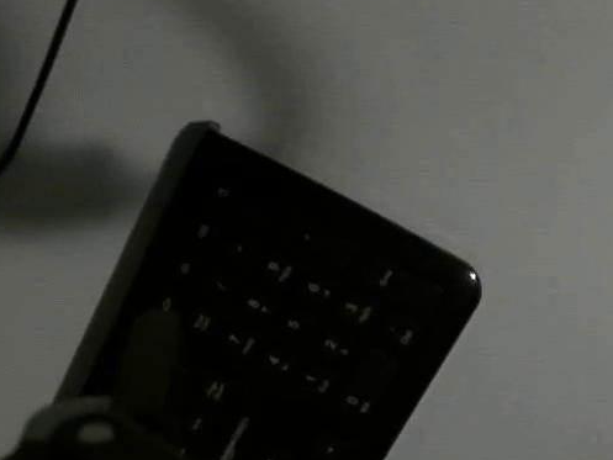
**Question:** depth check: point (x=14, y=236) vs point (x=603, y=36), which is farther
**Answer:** Farther: point (x=14, y=236)

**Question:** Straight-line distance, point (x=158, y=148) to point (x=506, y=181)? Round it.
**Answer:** About 6 in apart.

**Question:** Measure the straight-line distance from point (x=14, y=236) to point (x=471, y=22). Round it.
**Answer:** ~9 in

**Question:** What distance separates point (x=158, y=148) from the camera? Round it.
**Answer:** Maybe 16 in.

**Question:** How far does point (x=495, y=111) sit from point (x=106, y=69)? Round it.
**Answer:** Roughly 7 in in a straight line.

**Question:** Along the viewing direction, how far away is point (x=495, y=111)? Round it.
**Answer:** About 15 in.

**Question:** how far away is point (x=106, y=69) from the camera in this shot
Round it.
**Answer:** That's 16 in.

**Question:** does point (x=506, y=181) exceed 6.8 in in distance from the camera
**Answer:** Yes

